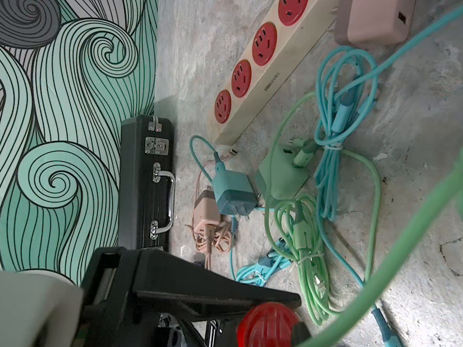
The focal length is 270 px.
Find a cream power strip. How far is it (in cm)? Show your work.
Location: (268, 49)
Endpoints: (265, 16), (308, 51)
Size in pixels = sqrt((308 - 265)^2 + (51 - 16)^2) = 55 px
True size: about 5.3 cm
Distance from the camera = focal length * true size / size in pixels = 270 * 5.3 / 55 = 26.0 cm
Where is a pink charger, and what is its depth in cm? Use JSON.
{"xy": [374, 6], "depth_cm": 18.0}
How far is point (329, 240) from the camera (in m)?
0.23
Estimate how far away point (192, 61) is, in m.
0.47
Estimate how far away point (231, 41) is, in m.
0.37
